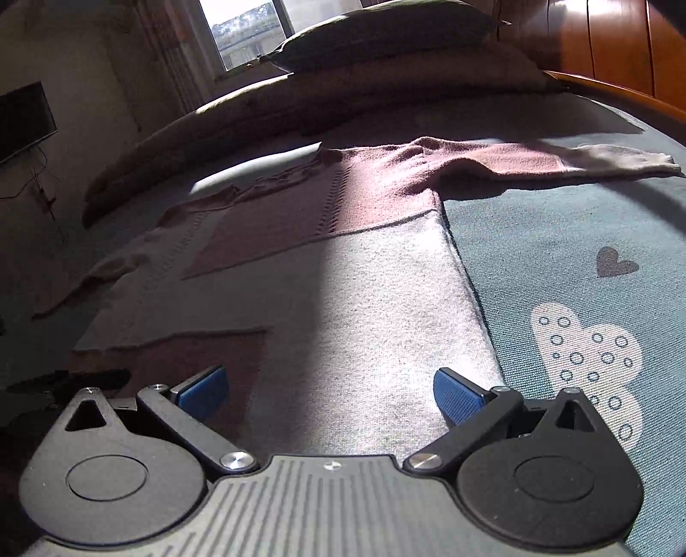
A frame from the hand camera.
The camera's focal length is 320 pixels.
### For this image, is the spot at 222,47 less than 80 cm away from the camera?
No

### Tell me how far into the scene the spot at 178,463 sits, measured from the camera. A rough figure will do. Tell me briefly.
Around 5 cm.

### Out of the spot at 467,384 and the spot at 392,184, which is closer in? Answer in a sentence.
The spot at 467,384 is closer to the camera.

